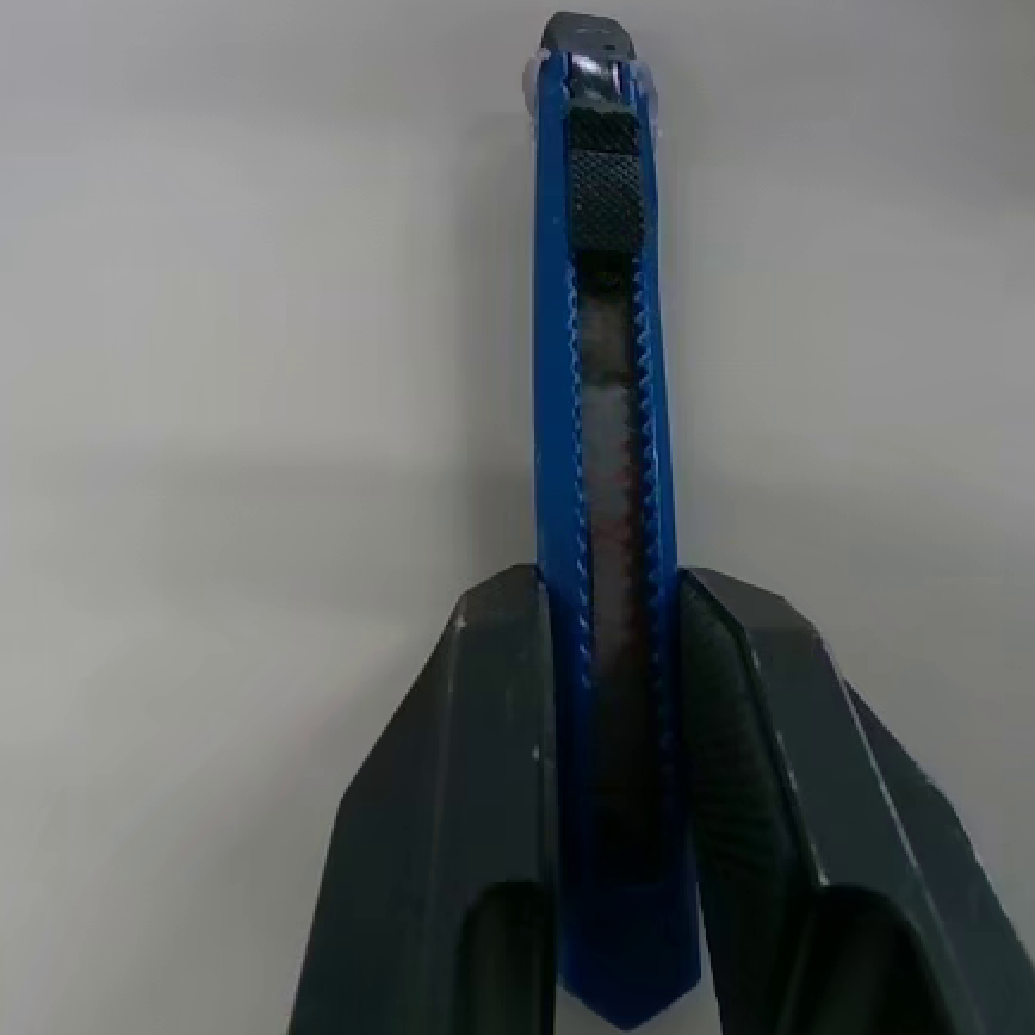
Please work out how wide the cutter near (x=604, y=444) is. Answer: Probably around 1.4 cm.
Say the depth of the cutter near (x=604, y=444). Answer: Roughly 9.8 cm.
